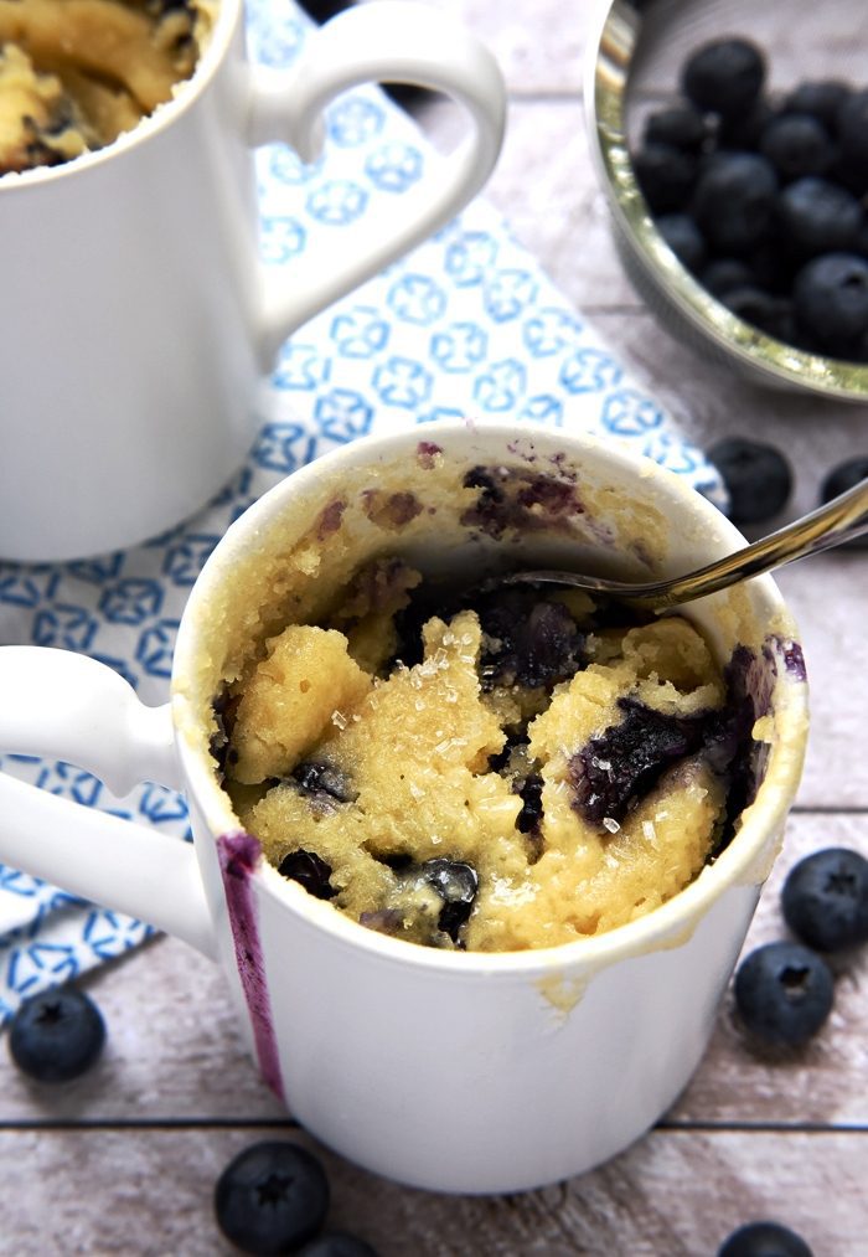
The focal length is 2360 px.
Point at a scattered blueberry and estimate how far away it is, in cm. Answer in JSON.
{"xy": [784, 993], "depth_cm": 34.9}
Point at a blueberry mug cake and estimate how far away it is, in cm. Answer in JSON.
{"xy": [476, 730], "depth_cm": 30.2}
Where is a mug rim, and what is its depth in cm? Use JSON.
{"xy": [528, 958], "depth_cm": 26.8}
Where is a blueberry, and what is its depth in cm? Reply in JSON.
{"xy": [631, 758], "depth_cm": 30.0}
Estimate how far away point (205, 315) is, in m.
0.349
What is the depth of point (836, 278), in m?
0.405
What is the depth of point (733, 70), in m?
0.427
